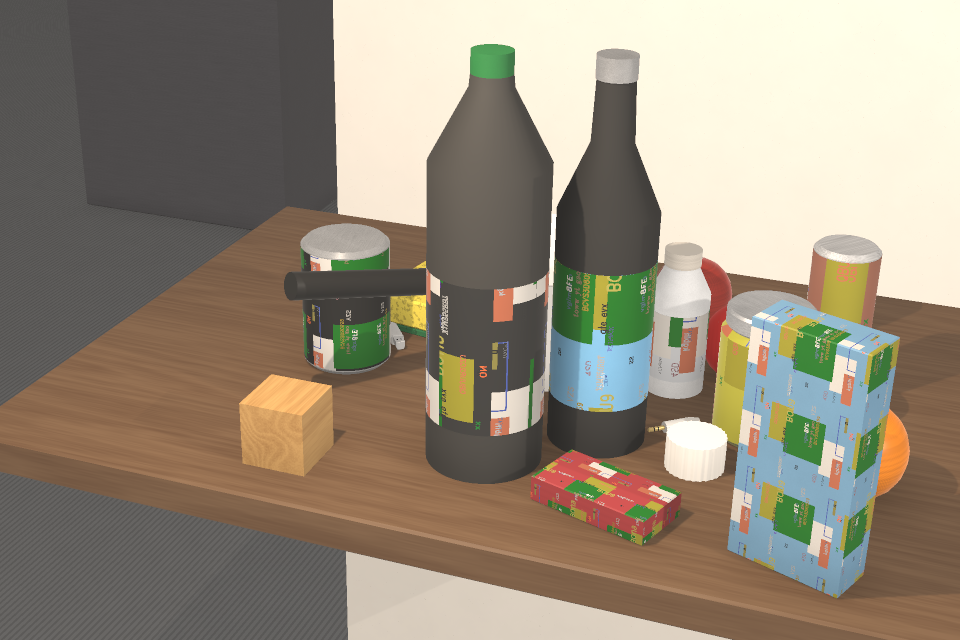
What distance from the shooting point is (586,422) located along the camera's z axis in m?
1.080

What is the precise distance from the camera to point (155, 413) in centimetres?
114.3

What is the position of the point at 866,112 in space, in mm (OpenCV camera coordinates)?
(394, -212, 1471)

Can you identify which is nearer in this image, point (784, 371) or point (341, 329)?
point (784, 371)

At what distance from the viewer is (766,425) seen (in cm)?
92.8

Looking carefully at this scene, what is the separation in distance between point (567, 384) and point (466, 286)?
13.3 cm

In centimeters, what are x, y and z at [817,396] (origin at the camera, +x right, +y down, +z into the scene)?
(20.9, 4.7, 89.5)

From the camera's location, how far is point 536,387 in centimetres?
104.4

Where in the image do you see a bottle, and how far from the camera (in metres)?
[604,279], 1.030 metres

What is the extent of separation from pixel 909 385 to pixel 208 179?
9.673 ft

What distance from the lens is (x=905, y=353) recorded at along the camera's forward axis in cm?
126.8

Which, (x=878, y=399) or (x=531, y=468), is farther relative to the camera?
(x=531, y=468)

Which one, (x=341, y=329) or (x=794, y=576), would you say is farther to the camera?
(x=341, y=329)

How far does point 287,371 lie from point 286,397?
152mm

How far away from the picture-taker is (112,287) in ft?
11.691

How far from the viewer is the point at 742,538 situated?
970mm

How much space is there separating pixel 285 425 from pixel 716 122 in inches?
26.93

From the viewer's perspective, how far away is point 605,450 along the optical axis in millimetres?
1089
